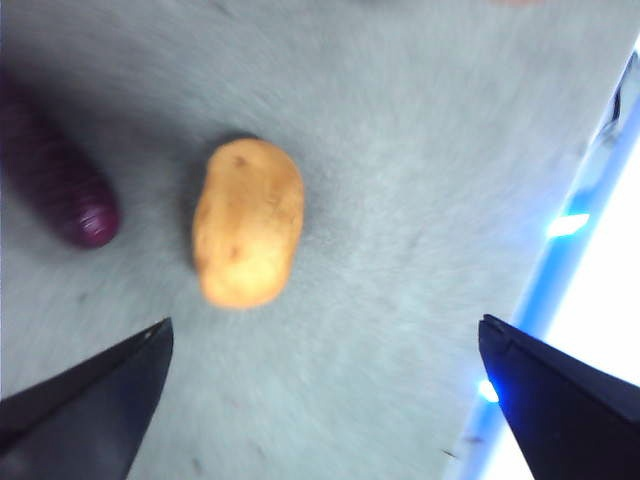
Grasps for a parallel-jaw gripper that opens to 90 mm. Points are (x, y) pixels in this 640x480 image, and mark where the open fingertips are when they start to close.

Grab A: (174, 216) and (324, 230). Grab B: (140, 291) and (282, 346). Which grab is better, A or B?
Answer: A

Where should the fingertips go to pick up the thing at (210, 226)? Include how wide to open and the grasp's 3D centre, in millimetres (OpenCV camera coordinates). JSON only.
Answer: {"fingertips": [[180, 205], [317, 240]], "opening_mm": 81, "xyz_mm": [-45, -10, 263]}

